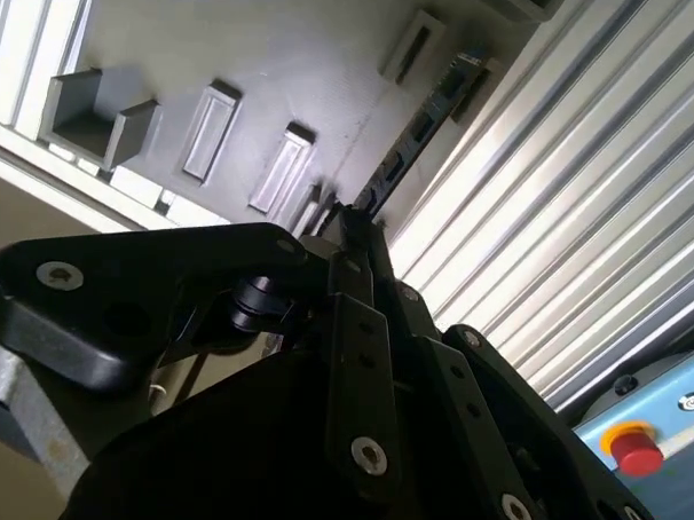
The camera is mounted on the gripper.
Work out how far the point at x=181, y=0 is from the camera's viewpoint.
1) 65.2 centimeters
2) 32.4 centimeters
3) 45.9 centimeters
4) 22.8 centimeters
4)

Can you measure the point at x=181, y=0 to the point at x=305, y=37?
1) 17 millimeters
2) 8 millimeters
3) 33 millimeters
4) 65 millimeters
4)

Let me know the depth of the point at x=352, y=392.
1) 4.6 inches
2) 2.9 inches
2)

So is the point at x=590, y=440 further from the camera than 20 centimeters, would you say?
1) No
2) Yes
2)

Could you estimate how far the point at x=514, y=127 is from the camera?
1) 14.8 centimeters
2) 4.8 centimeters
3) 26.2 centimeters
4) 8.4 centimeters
3)

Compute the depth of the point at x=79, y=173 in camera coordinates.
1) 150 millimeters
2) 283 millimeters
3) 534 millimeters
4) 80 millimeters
2)

